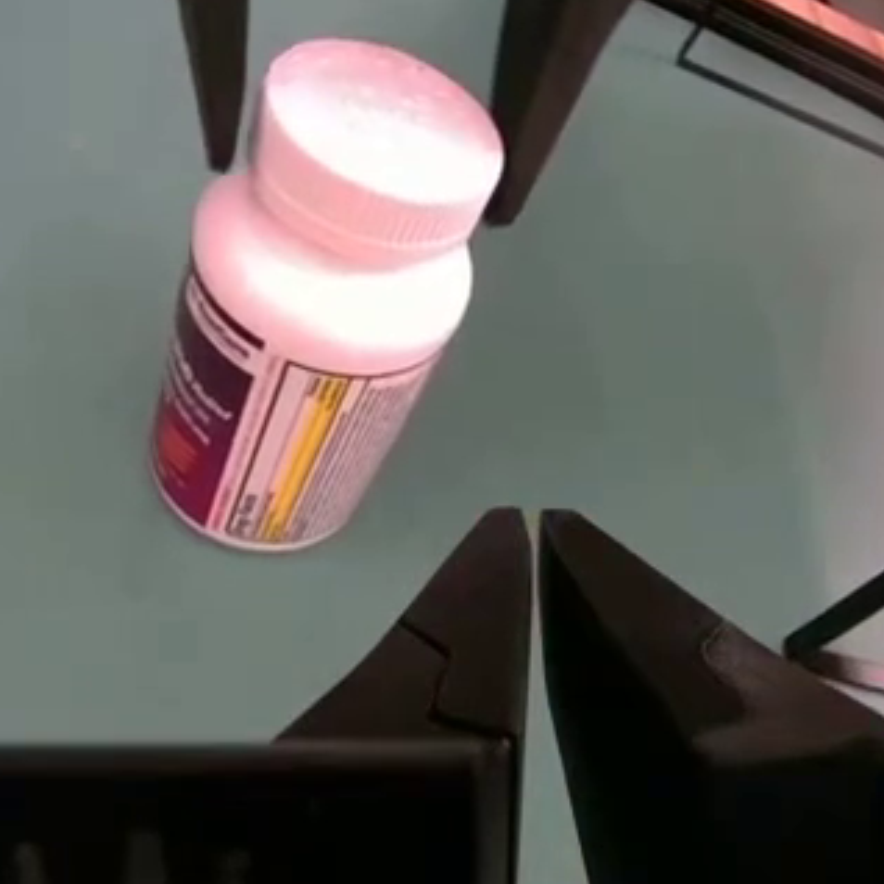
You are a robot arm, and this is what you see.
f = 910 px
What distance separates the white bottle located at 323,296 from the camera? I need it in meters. It's roughly 0.183 meters from the lens.
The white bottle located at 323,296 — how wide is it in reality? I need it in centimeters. About 5.7 centimeters across.
